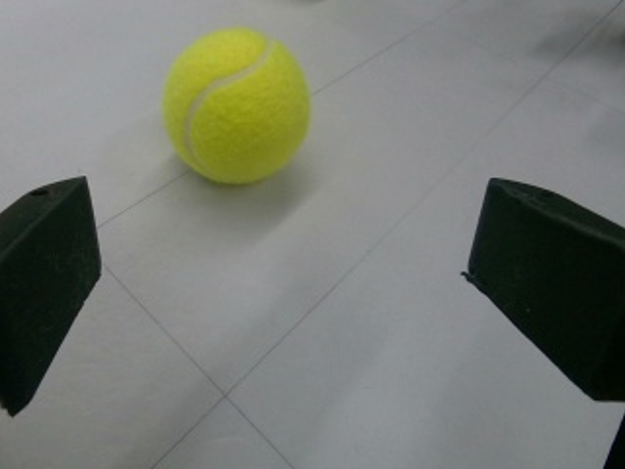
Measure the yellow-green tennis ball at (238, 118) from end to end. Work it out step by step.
Physical span ≈ 6.1 cm
Edge pixels: (221, 32), (251, 180)
Span in pixels = √((251 - 221)² + (180 - 32)²) = 151 px
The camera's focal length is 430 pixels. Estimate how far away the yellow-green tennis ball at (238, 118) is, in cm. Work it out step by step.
Distance = focal length × physical span / span in pixels = 430 × 6.1 / 151 = 17.4 cm
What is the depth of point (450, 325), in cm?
17.2
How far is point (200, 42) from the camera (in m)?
0.172
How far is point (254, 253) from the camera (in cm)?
18.5
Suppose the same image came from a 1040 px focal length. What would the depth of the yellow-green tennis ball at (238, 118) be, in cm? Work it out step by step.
Distance = focal length × physical span / span in pixels = 1040 × 6.1 / 151 = 42.0 cm
